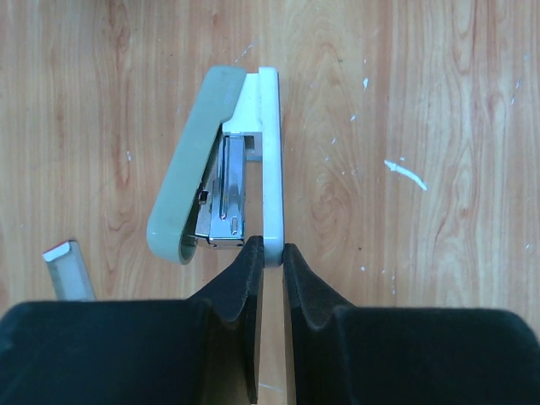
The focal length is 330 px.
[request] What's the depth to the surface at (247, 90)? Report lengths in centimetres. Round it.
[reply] The depth is 16cm.
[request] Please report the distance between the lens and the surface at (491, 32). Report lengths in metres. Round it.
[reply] Looks like 0.21m.
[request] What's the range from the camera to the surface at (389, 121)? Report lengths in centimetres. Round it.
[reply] Approximately 23cm.
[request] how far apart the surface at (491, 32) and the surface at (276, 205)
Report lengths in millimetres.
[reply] That's roughly 193mm.
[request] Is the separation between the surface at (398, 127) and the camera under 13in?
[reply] yep
